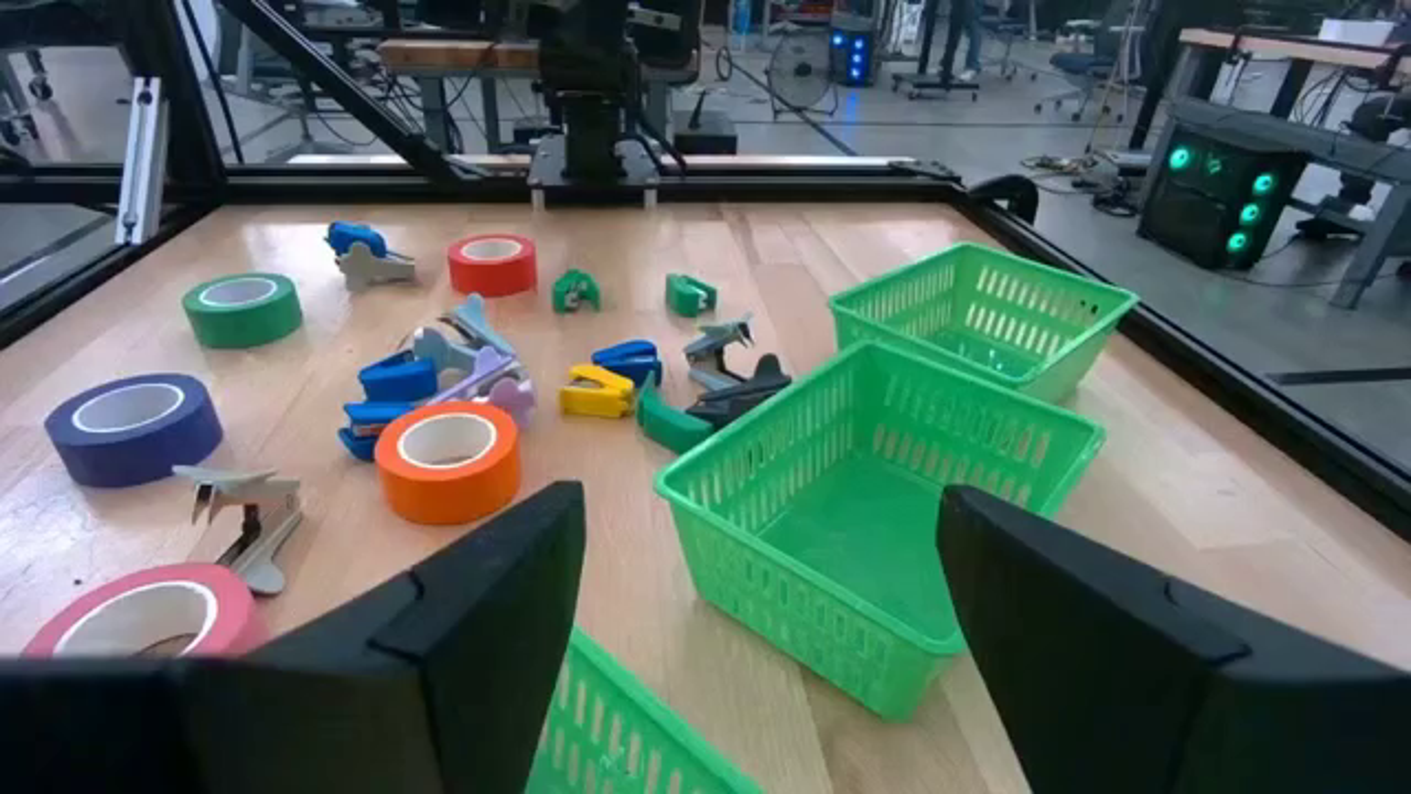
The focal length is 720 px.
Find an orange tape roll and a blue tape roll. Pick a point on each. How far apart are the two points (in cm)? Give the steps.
Orange tape roll: pixel (448, 448), depth: about 33.5 cm
Blue tape roll: pixel (139, 426), depth: about 31.7 cm
Gap across the image: about 13.3 cm
Depth gap = 33.5 - 31.7 = 1.8 cm
Straight-line distance = sqrt(gap across the image^2 + depth gap^2) = sqrt(13.3^2 + 1.8^2) = 13.4 cm
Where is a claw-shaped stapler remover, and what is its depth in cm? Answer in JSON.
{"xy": [261, 492], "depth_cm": 27.9}
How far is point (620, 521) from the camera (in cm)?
31.3
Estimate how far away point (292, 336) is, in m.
0.444
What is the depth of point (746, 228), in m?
0.652
